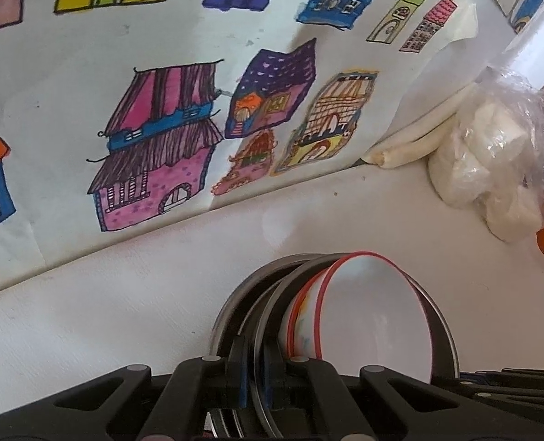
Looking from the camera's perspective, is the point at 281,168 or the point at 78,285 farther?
the point at 281,168

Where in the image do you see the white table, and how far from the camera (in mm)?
(71, 314), 163 mm

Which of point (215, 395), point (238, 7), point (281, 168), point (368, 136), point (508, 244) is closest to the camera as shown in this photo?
point (215, 395)

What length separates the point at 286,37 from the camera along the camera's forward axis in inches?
6.20

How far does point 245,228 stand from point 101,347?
0.424ft

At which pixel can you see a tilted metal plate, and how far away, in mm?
(440, 327), 179 mm

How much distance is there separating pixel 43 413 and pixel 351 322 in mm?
148

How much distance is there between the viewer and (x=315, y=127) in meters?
0.255

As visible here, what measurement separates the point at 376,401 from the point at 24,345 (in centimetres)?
17.5

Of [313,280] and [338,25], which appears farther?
[338,25]

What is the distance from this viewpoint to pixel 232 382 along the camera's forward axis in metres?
0.096

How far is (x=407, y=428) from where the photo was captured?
5.7 cm

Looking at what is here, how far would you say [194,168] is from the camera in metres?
0.207

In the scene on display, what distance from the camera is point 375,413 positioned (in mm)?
75

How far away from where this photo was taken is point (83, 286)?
175 mm

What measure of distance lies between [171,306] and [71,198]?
0.086m

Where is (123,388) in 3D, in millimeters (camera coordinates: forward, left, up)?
(73, 38, -42)

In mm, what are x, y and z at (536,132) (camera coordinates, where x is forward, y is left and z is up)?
(304, -309, 115)

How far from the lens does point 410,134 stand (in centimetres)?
37.6
